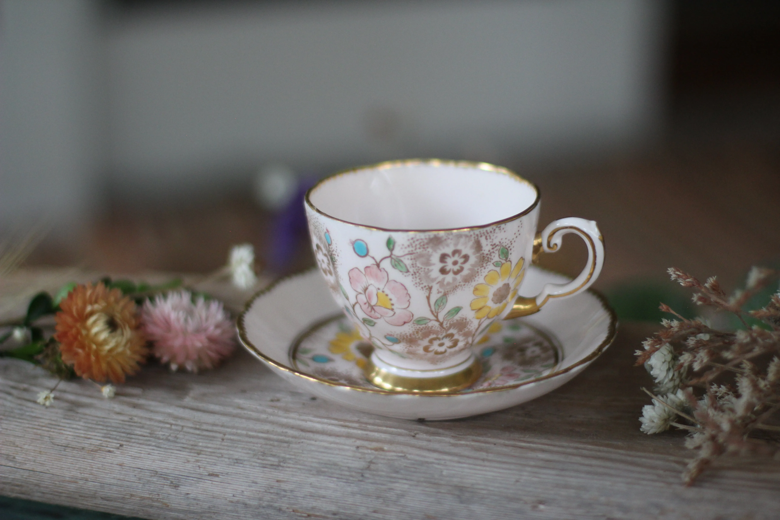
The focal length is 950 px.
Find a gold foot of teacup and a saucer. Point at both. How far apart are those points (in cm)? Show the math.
Gold foot of teacup: pixel (421, 377), depth ≈ 35.2 cm
Saucer: pixel (503, 353), depth ≈ 37.1 cm
Gap across the image ≈ 3.4 cm
Depth gap = 37.1 − 35.2 = 1.9 cm
Straight-line distance = √(gap across the image² + depth gap²) = √(3.4² + 1.9²) = 3.9 cm
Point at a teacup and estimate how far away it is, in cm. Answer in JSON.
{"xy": [434, 262], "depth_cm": 31.5}
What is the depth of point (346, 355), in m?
0.37
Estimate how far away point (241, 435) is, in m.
0.33
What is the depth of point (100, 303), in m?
0.35
